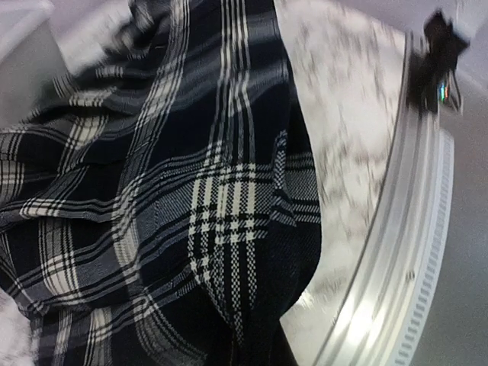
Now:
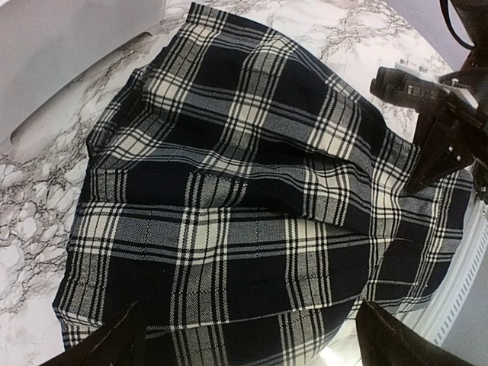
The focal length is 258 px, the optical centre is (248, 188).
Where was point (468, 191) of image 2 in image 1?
moved
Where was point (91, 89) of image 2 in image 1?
hidden
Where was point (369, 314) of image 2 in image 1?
on the gripper
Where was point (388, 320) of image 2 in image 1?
on the gripper
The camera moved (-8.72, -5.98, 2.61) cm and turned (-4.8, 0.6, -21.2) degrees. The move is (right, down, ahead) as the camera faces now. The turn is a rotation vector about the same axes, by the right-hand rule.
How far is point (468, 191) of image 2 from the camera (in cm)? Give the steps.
Match in image 1: it moved, so can't triangulate
Depth by eye ≈ 20.3 cm
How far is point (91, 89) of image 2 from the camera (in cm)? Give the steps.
Match in image 1: hidden, so can't triangulate
Depth by eye ≈ 26.2 cm
